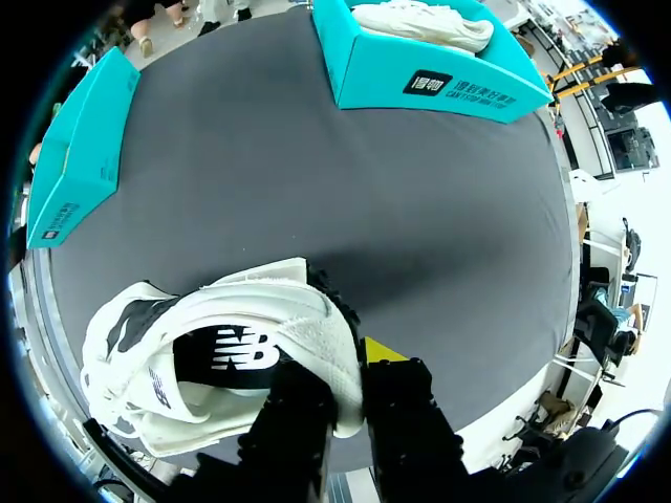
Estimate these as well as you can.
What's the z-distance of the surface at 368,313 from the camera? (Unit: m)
0.284 metres

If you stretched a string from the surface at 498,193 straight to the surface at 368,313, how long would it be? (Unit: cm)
30.2 centimetres

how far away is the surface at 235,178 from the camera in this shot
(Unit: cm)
24.0 centimetres

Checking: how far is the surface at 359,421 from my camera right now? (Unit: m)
0.074 metres

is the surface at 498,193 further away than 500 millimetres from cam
Nope

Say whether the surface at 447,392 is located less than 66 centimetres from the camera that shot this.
Yep

